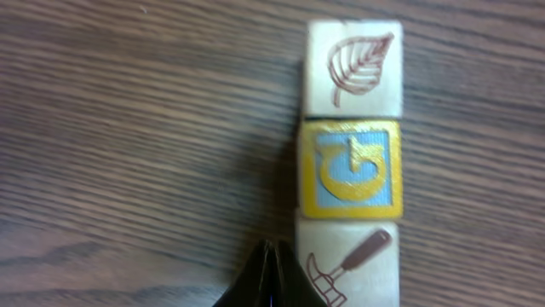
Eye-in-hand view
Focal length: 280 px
Operator: Looking at the yellow-framed block seen at (351, 182), how wide is it?
A) 18 millimetres
B) 51 millimetres
C) 11 millimetres
D) 30 millimetres
Robot: D
Operator: To pick up the white block seen at (354, 48), how wide is it across?
A) 15 millimetres
B) 29 millimetres
Robot: B
